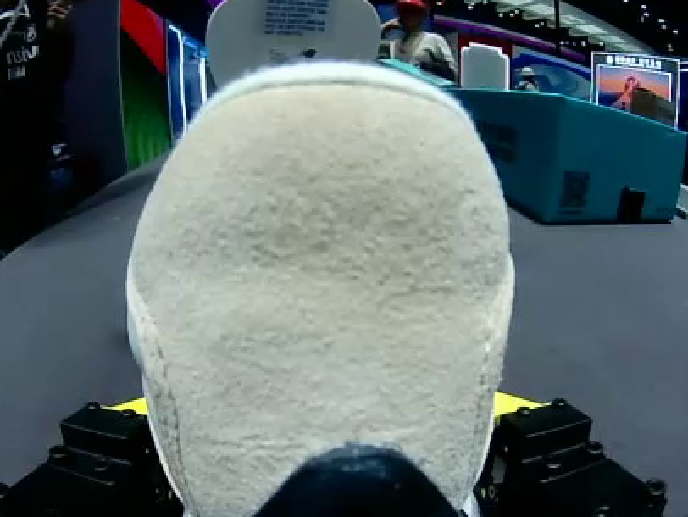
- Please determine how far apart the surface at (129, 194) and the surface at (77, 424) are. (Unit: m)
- approx 0.510 metres
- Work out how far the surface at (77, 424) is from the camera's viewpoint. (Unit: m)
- Somewhere near 0.059 metres.
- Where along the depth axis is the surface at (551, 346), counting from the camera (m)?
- Depth: 0.172 metres.
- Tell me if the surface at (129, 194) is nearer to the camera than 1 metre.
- yes
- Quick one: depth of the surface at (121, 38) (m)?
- 3.406 metres.
